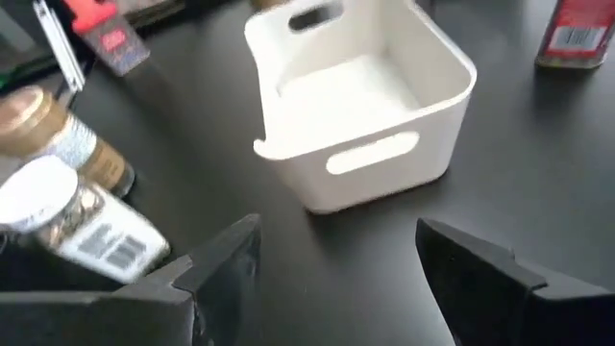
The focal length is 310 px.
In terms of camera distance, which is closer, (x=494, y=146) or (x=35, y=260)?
(x=494, y=146)

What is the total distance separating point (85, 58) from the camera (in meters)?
0.550

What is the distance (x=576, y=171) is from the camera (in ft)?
0.691

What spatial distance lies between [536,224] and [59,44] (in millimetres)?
674

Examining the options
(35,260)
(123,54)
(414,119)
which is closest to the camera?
(414,119)

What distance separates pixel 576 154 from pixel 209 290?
0.259 metres

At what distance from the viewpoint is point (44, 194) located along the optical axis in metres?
0.182

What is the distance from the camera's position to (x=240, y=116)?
348 millimetres

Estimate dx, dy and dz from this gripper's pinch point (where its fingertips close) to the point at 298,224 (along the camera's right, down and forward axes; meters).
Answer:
(-0.022, 0.018, 0.137)

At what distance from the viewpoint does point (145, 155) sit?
354 mm

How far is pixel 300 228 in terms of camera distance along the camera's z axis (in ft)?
0.799

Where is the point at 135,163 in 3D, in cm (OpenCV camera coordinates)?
(-19.9, -1.5, 35.0)

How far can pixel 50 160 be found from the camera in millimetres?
197

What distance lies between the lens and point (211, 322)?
0.218ft

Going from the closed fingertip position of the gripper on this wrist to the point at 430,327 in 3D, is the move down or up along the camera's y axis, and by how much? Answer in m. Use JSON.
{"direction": "down", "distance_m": 0.068}

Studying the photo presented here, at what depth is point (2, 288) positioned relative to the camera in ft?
0.955

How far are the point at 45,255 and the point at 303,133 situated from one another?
10.93 inches

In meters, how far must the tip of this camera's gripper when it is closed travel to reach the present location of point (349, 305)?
0.111

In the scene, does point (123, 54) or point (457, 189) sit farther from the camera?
point (123, 54)

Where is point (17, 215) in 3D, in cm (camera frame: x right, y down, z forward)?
(-16.8, 2.2, 17.6)

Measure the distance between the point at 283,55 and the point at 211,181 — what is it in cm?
14.5

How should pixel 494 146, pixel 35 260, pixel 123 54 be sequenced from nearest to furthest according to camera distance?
pixel 494 146, pixel 35 260, pixel 123 54

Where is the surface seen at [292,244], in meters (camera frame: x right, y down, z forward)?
(-0.015, 0.051, 0.237)

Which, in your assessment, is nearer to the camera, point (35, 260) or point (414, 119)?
point (414, 119)

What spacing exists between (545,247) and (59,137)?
1.205 feet

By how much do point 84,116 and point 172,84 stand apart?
0.469 ft

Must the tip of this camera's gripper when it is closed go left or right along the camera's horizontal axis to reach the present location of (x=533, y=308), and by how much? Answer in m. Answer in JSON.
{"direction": "right", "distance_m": 0.031}
